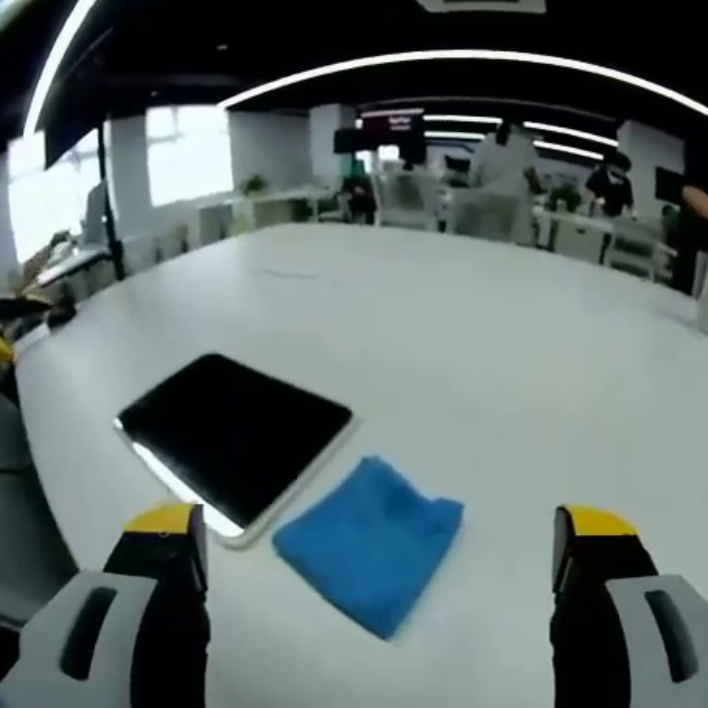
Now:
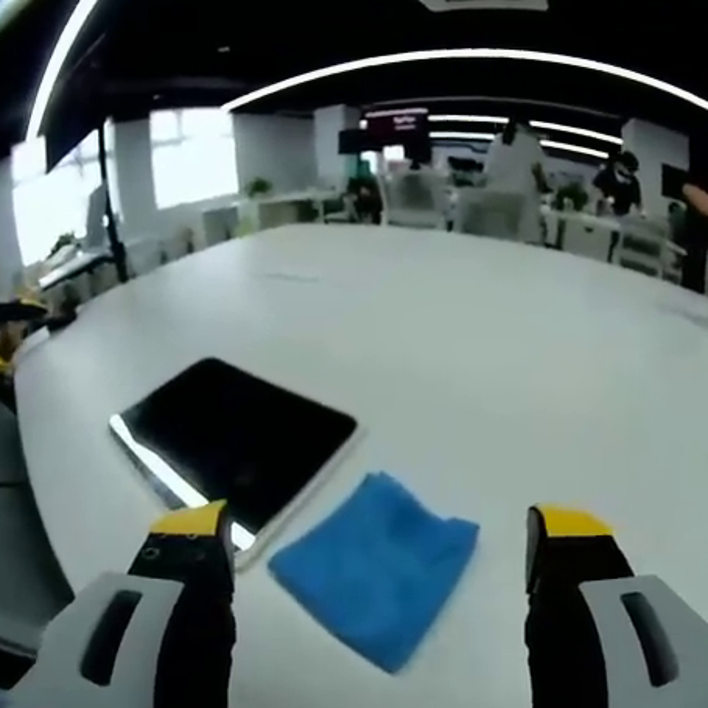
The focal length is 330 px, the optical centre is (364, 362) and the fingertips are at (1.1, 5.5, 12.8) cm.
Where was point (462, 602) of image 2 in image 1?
[450, 575]
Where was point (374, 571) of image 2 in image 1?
[369, 545]
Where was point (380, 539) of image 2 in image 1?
[375, 516]
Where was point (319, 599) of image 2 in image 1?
[318, 570]
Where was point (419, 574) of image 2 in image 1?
[409, 549]
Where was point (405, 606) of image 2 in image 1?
[397, 577]
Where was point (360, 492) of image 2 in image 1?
[357, 474]
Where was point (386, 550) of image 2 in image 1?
[380, 526]
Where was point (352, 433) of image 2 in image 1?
[347, 422]
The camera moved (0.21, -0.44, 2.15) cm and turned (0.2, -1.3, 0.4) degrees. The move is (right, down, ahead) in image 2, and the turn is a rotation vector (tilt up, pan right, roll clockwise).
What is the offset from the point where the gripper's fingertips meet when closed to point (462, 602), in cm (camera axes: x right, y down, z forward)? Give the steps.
Same point in image 1: (450, 575)
Lens distortion: too large to triangulate
Depth by eye ≈ 14.5 cm
Right of the camera ≈ 5.6 cm
Down from the camera ≈ 13.8 cm
From the fingertips = (right, down, depth) − fingertips = (5.6, 13.8, 14.5) − (1.1, 5.5, 12.8) = (4.5, 8.3, 1.7) cm
Between the fingers? no
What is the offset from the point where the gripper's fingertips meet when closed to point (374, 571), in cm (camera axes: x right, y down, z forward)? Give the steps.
Same point in image 1: (369, 545)
Lens distortion: too large to triangulate
Depth by eye ≈ 15.7 cm
Right of the camera ≈ 0.5 cm
Down from the camera ≈ 11.7 cm
From the fingertips = (right, down, depth) − fingertips = (0.5, 11.7, 15.7) − (1.1, 5.5, 12.8) = (-0.6, 6.2, 2.9) cm
Between the fingers? no
